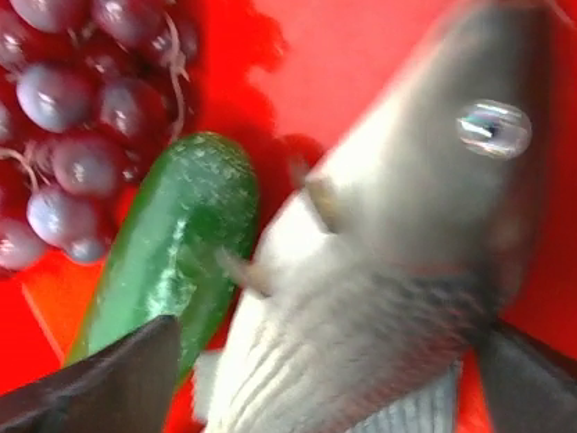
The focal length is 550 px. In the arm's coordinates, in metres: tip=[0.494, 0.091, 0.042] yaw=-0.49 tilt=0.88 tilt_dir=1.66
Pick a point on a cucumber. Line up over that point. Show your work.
Cucumber: pixel (196, 203)
Spot straight below the gripper: (326, 332)
Error right in the picture ≈ -0.036 m
Error up in the picture ≈ 0.035 m
Picture right, in the arm's axes = (cos(yaw), sin(yaw)) = (cos(-0.49), sin(-0.49)) = (0.882, -0.471)
Picture up, in the arm's axes = (-sin(yaw), cos(yaw)) = (0.471, 0.882)
Move = error right × picture right + error up × picture up = -0.036 × (0.882, -0.471) + 0.035 × (0.471, 0.882) = (-0.015, 0.048) m
Target = tip + move = (0.494, 0.091) + (-0.015, 0.048) = (0.479, 0.139) m
Distance to move = √((-0.015)² + 0.048²) = 0.050 m
Already lined up (within 0.02 m)? 0.050 ≥ 0.02, so no
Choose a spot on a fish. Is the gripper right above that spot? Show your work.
Fish: pixel (400, 247)
Spot straight below the gripper: (326, 332)
Error right in the picture ≈ 0.031 m
Error up in the picture ≈ 0.028 m
Picture right, in the arm's axes = (cos(yaw), sin(yaw)) = (cos(-0.49), sin(-0.49)) = (0.882, -0.471)
Picture up, in the arm's axes = (-sin(yaw), cos(yaw)) = (0.471, 0.882)
Move = error right × picture right + error up × picture up = 0.031 × (0.882, -0.471) + 0.028 × (0.471, 0.882) = (0.041, 0.010) m
Target = tip + move = (0.494, 0.091) + (0.041, 0.010) = (0.535, 0.101) m
Distance to move = √(0.041² + 0.010²) = 0.042 m
Lined up (within 0.02 m)? 0.042 ≥ 0.02, so no
